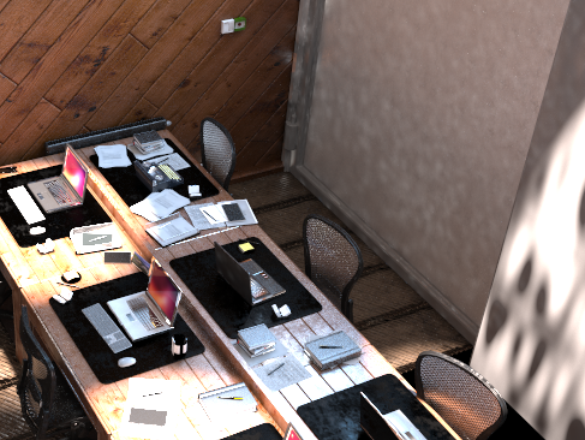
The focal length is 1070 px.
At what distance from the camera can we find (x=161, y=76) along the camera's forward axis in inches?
322

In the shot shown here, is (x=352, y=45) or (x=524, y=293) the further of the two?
(x=352, y=45)

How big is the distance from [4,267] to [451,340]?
10.5 ft

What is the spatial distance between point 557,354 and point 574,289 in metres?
0.48

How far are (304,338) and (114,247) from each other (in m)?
1.46

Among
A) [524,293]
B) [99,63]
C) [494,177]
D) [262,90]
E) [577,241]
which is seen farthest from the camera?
[262,90]

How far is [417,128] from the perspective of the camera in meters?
7.80

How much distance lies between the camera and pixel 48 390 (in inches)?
231

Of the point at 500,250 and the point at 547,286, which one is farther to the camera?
the point at 500,250

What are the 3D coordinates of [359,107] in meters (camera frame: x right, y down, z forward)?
(0.51, -0.87, 8.35)

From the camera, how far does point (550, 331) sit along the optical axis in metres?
6.64

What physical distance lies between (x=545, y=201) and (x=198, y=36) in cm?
309

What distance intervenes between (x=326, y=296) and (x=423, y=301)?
1.13 m

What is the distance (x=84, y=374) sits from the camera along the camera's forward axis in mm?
6042

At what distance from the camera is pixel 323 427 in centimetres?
592

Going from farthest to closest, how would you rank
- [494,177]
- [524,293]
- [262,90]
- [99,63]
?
[262,90]
[99,63]
[494,177]
[524,293]

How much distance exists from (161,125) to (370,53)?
5.58ft

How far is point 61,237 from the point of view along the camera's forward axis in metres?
7.05

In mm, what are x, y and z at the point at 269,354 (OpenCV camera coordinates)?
(-138, 798, 6363)

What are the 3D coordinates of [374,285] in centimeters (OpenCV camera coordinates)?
(61, 50, 822)

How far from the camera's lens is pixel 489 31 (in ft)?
22.8

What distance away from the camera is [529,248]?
6.62 m

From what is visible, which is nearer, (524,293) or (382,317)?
(524,293)
